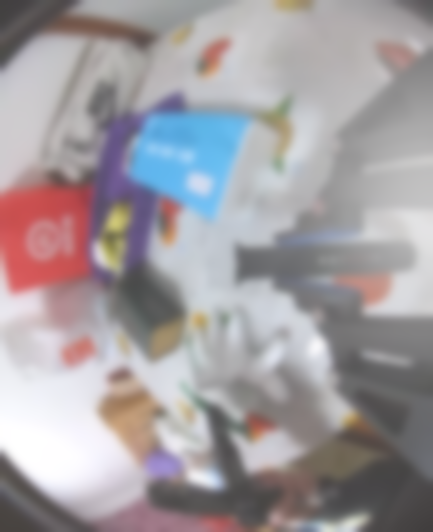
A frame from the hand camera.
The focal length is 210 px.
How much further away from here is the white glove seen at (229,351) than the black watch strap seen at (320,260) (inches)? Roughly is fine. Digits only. 4
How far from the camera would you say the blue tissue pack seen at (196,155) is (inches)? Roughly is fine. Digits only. 6
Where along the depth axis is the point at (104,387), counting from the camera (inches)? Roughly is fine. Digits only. 27
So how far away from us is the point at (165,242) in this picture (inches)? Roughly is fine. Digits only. 11
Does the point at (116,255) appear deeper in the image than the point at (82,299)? no
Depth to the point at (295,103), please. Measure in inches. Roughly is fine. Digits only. 6
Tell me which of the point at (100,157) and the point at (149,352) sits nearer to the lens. point at (149,352)
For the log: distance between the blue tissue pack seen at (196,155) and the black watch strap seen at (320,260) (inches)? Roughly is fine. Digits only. 5
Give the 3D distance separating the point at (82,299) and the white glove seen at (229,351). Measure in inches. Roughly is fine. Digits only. 16
